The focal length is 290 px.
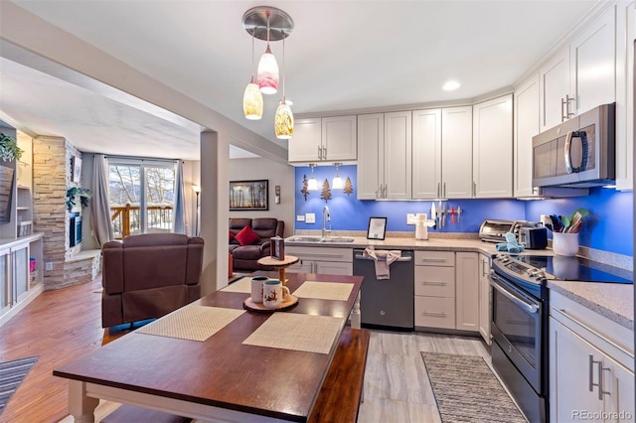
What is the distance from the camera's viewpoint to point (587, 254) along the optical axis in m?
2.22

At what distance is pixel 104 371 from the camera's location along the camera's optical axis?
0.85 meters

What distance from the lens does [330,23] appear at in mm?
1776

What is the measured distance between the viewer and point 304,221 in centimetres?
414

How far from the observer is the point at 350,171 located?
391cm

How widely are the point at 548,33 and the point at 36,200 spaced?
6.66m

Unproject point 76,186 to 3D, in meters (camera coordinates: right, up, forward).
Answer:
(-4.59, 0.48, 5.48)

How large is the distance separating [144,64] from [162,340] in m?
2.13

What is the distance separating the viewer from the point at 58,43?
1.75 meters

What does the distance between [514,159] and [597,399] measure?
2218 mm

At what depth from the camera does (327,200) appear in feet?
13.2

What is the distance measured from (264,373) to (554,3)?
2423 millimetres

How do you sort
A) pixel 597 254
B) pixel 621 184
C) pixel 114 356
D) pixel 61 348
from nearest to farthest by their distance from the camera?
1. pixel 114 356
2. pixel 621 184
3. pixel 597 254
4. pixel 61 348

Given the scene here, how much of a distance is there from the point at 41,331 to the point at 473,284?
4572 mm

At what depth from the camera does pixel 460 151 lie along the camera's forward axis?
3207 millimetres

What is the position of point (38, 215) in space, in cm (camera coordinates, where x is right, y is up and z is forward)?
(-442, -7, 456)

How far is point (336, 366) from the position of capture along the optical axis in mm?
1569

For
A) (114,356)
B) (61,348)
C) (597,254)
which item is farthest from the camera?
(61,348)

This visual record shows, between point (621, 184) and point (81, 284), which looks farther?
point (81, 284)

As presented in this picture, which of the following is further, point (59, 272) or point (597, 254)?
point (59, 272)

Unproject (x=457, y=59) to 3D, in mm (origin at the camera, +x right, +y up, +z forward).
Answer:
(1101, 1203, 2277)

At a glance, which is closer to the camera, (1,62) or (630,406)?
(630,406)

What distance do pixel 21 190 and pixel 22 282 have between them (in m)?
1.52
